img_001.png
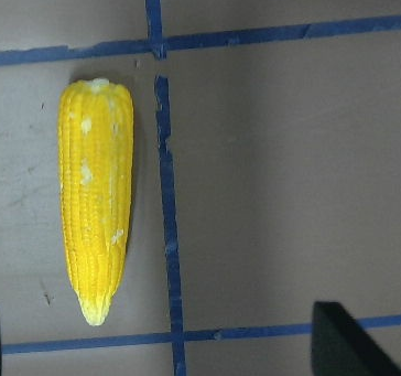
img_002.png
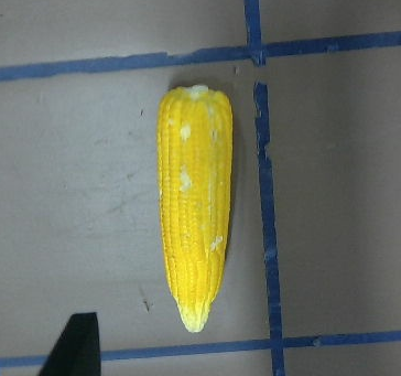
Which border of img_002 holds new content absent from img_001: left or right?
left
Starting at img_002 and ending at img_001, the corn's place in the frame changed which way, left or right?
left
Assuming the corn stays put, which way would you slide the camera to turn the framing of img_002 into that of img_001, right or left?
right
